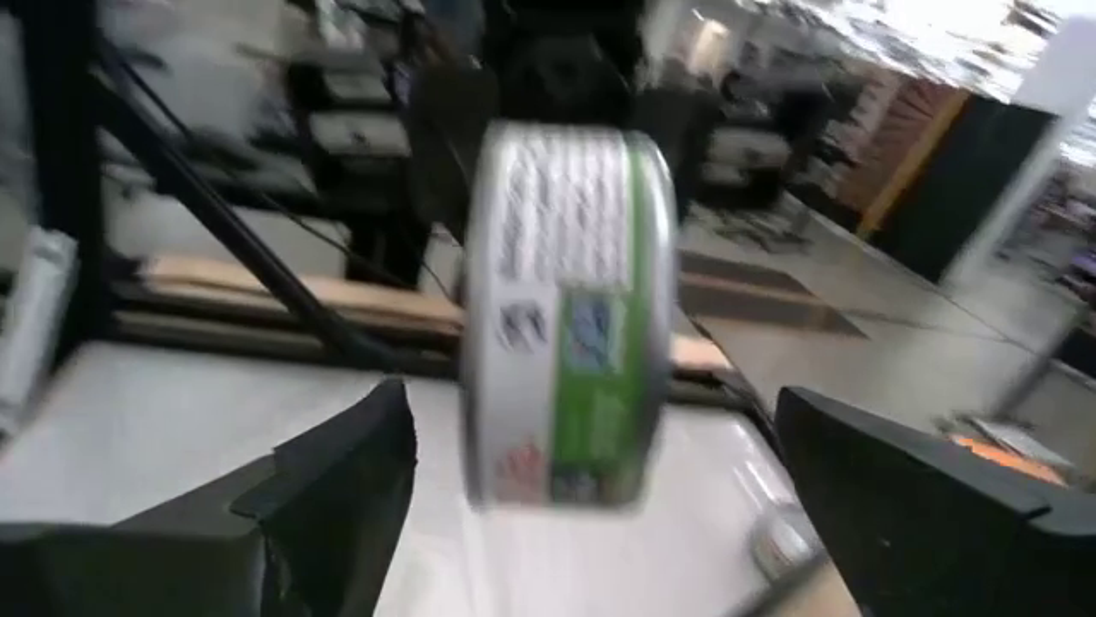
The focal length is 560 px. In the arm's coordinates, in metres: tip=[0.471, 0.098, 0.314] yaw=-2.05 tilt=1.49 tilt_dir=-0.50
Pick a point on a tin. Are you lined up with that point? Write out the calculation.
Tin: pixel (565, 317)
Spot straight below the gripper: (610, 405)
Offset right in the image ≈ -0.015 m
Offset up in the image ≈ -0.002 m
Image right, in the arm's axes = (cos(yaw), sin(yaw)) = (cos(-2.05), sin(-2.05)) = (-0.461, -0.887)
Image up, in the arm's axes = (-sin(yaw), cos(yaw)) = (0.887, -0.461)
Move = offset right × image right + offset up × image up = -0.015 × (-0.461, -0.887) + (-0.002) × (0.887, -0.461) = (0.005, 0.014) m
Target = tip + move = (0.471, 0.098) + (0.005, 0.014) = (0.476, 0.112) m
Length of the move = √(0.005² + 0.014²) = 0.015 m
Lined up (within 0.02 m)? 0.015 < 0.02, so yes
